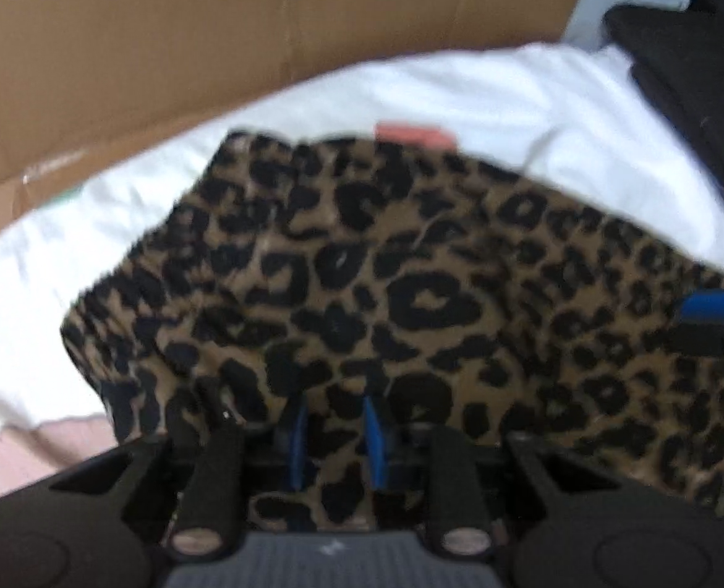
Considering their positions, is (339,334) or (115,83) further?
(115,83)

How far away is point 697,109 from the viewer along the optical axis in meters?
0.246

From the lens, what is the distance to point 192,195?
0.192m

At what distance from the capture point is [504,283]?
7.31 inches

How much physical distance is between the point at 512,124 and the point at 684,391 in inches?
6.82

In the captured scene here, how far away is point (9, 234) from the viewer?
8.83 inches

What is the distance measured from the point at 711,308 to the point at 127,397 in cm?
23.3

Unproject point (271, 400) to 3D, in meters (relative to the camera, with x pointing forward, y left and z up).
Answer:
(0.153, 0.031, -0.037)

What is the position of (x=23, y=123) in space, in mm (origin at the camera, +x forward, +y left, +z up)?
(217, 216, 109)

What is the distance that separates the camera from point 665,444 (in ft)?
0.546

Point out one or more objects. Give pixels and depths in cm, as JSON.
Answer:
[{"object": "white sheet", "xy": [460, 98], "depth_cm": 24.4}, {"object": "leopard-print garment", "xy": [399, 296], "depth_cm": 17.2}, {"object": "brown cardboard sheet", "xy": [151, 18], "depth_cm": 20.0}]

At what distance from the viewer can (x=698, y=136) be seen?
0.793 feet

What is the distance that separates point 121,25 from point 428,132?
0.184m

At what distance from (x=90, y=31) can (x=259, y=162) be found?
5.34 inches

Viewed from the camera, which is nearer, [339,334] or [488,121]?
[339,334]

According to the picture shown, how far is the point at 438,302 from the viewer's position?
0.557 ft

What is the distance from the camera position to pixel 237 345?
160mm

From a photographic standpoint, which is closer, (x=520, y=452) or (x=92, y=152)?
(x=520, y=452)
